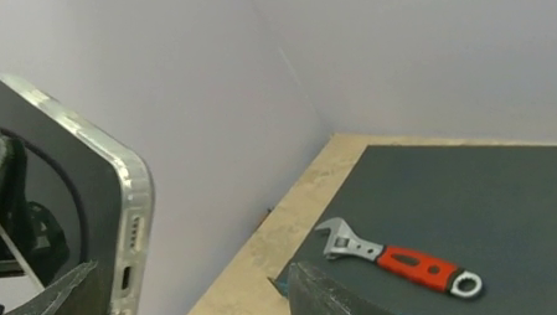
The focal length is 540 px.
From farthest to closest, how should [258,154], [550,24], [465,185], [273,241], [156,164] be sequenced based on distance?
[258,154]
[273,241]
[156,164]
[465,185]
[550,24]

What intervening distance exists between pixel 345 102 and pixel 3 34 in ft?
1.962

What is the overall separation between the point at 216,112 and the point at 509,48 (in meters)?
0.455

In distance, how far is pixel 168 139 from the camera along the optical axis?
0.876m

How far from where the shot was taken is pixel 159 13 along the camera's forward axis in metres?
0.850

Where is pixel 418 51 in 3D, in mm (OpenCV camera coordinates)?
(203, -157, 827)

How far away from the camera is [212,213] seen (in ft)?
3.097

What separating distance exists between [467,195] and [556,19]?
23.3 centimetres

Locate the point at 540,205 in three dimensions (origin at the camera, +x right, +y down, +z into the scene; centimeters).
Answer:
(29.6, 5.5, 66.3)

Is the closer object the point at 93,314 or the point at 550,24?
the point at 93,314

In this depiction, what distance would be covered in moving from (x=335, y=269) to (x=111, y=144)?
60.8 cm

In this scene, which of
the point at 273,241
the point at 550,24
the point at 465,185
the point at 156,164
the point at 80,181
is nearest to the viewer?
the point at 80,181

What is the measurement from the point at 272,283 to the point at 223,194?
21.4 cm

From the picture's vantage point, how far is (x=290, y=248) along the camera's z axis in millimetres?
895

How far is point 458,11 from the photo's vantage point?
0.738m

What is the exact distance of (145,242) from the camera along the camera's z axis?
162 mm

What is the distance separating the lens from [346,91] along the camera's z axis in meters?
0.994

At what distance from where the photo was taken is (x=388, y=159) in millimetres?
867

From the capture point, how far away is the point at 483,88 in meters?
0.805

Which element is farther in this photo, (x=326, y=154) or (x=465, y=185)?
(x=326, y=154)

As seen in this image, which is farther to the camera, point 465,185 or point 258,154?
point 258,154

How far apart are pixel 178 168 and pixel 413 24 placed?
0.426m

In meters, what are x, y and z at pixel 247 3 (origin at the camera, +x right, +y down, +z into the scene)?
(-0.058, -0.277, 0.962)
